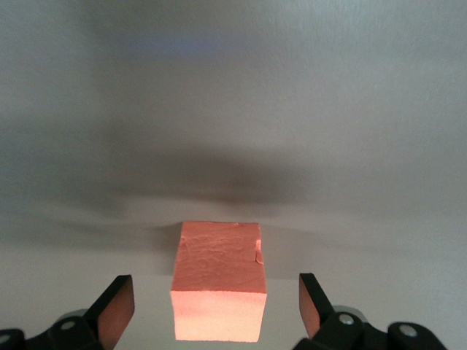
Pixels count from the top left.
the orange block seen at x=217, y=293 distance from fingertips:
12 millimeters
